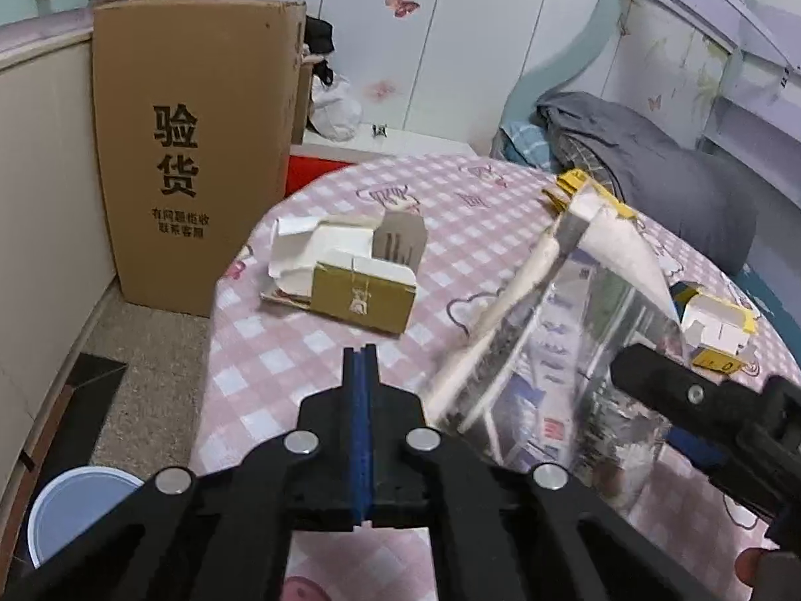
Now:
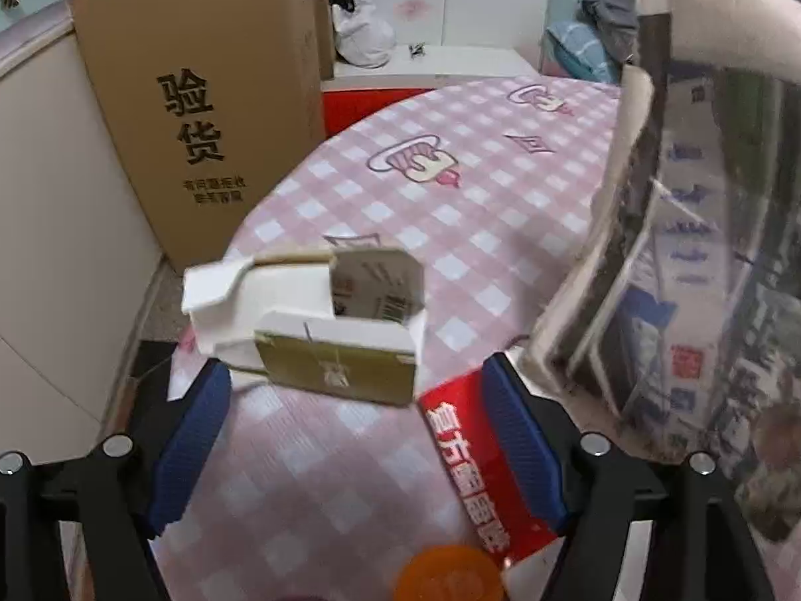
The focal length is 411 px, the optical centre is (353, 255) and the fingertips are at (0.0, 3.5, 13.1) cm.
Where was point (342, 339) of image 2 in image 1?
[374, 273]
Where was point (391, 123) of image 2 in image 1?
[372, 172]
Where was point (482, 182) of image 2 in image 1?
[435, 216]
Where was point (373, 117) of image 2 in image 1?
[363, 166]
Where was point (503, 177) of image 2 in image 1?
[450, 216]
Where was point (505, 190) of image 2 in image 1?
[450, 224]
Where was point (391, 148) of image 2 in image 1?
[373, 187]
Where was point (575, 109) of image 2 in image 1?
[509, 183]
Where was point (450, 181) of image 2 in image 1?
[414, 212]
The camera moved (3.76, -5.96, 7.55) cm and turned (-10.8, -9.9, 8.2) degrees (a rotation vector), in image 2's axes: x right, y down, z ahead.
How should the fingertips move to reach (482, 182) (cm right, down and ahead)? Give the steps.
Match in image 1: (435, 216)
Lens distortion: small
With the camera's turn undone = (435, 216) rotated by (10.8, 9.9, -8.2) degrees = (504, 113)
Disparity in y = 113 − 182 = -69 px
Pixels from centre = 113 − 255 = -142 px
Depth = (focal length × move down − pixels from centre × move ahead) / disparity = (411 × (-5.96) − (-142) × 7.55) / (-69) = (-2449.56 − (-1072.1)) / (-69) = -1377.46 / (-69) = 20.0 cm
Right of the camera ≈ 6.6 cm
Down from the camera ≈ -3.7 cm
From the fingertips = (right, down, depth) − fingertips = (6.6, -3.7, 20.0) − (0.0, 3.5, 13.1) = (6.6, -7.2, 6.9) cm
Between the fingers? no
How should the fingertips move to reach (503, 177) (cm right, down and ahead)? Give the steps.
Match in image 1: (450, 216)
Lens distortion: small
With the camera's turn undone = (450, 216) rotated by (10.8, 9.9, -8.2) degrees = (521, 110)
Disparity in y = 110 − 177 = -67 px
Pixels from centre = 110 − 255 = -145 px
Depth = (focal length × move down − pixels from centre × move ahead) / disparity = (411 × (-5.96) − (-145) × 7.55) / (-67) = (-2449.56 − (-1094.75)) / (-67) = -1354.81 / (-67) = 20.2 cm
Right of the camera ≈ 7.9 cm
Down from the camera ≈ -4.1 cm
From the fingertips = (right, down, depth) − fingertips = (7.9, -4.1, 20.2) − (0.0, 3.5, 13.1) = (7.9, -7.6, 7.1) cm
Between the fingers? no
